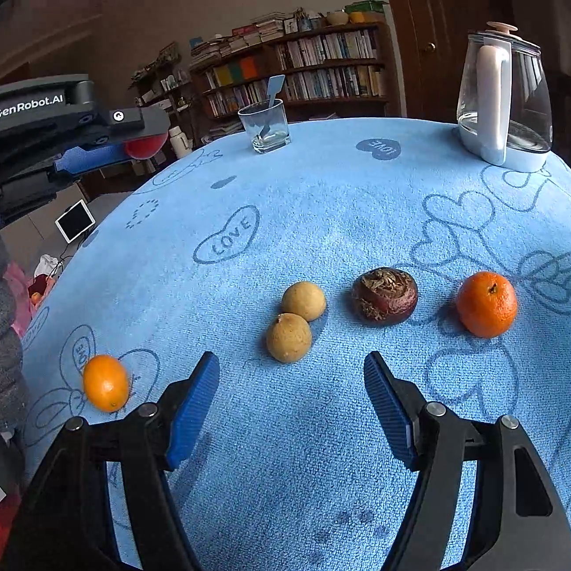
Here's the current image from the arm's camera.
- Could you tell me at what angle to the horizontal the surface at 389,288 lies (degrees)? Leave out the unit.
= 11
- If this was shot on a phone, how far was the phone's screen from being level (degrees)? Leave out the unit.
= 43
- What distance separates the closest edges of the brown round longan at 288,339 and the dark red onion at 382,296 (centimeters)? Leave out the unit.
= 2.8
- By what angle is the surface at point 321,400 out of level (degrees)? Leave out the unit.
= 0
